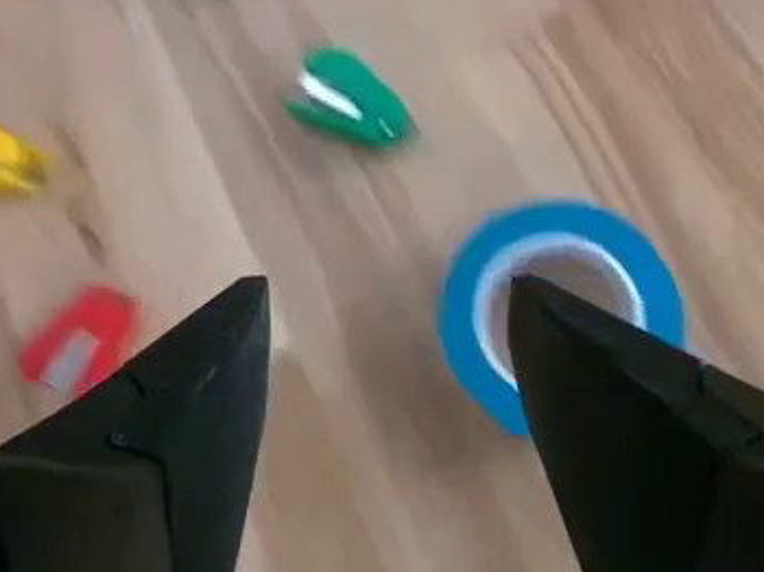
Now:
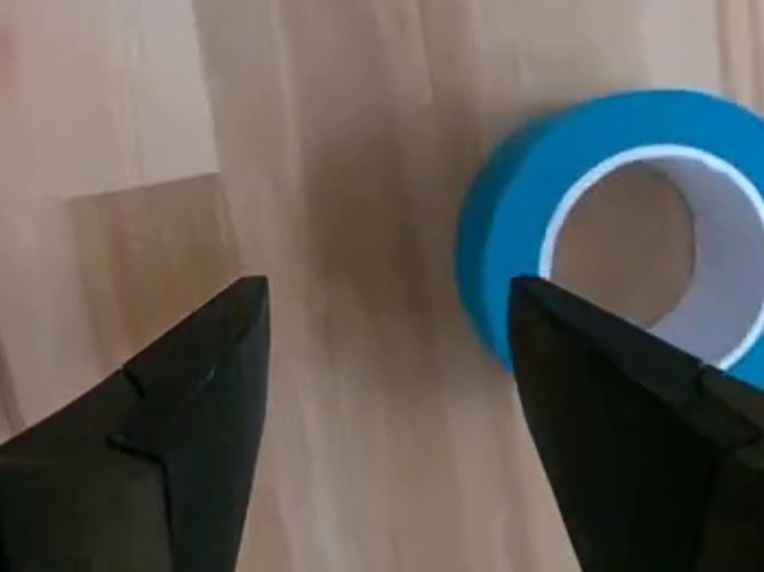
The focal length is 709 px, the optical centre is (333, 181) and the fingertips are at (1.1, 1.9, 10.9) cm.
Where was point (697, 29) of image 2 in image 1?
[565, 168]
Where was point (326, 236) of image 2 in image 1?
[365, 364]
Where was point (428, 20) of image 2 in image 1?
[392, 217]
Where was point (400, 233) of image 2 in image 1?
[414, 352]
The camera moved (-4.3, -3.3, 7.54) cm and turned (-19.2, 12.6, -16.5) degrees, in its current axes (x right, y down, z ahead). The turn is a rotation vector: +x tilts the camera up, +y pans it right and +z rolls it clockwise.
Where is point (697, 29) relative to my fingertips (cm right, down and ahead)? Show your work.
Same point in image 1: (565, 168)
Lens distortion: small
Corrected for the turn = (565, 168) rotated by (19.2, -12.6, 16.5) degrees = (438, -25)
Shift in x = 438 - 697 = -259 px
Pixels from centre = 438 - 333 = 105 px
Depth = (focal length * move right - pixels from centre * move ahead) / shift = (709 * (-4.3) - 105 * 7.54) / (-259) = (-3048.7 - 791.7) / (-259) = -3840.4 / (-259) = 14.8 cm
Right of the camera = (x - centre x) * depth / focal length = (697 - 333) * 14.8 / 709 = 7.6 cm
Down from the camera = (y - centre y) * depth / focal length = (29 - 181) * 14.8 / 709 = -3.2 cm
Offset = (right, down, depth) - fingertips = (7.6, -3.2, 14.8) - (1.1, 1.9, 10.9) = (6.5, -5.1, 3.9) cm
If I closed now, would that point be between the fingertips? no
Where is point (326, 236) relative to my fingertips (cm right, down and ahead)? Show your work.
Same point in image 1: (365, 364)
Lens distortion: small
Corrected for the turn = (365, 364) rotated by (19.2, -12.6, 16.5) degrees = (191, 105)
Shift in x = 191 - 326 = -135 px
Pixels from centre = 191 - 333 = -142 px
Depth = (focal length * move right - pixels from centre * move ahead) / shift = (709 * (-4.3) - (-142) * 7.54) / (-135) = (-3048.7 - (-1070.68)) / (-135) = -1978.02 / (-135) = 14.7 cm
Right of the camera = (x - centre x) * depth / focal length = (326 - 333) * 14.7 / 709 = -0.1 cm
Down from the camera = (y - centre y) * depth / focal length = (236 - 181) * 14.7 / 709 = 1.1 cm
Offset = (right, down, depth) - fingertips = (-0.1, 1.1, 14.7) - (1.1, 1.9, 10.9) = (-1.2, -0.8, 3.8) cm
If I closed now, would that point be between the fingertips? no
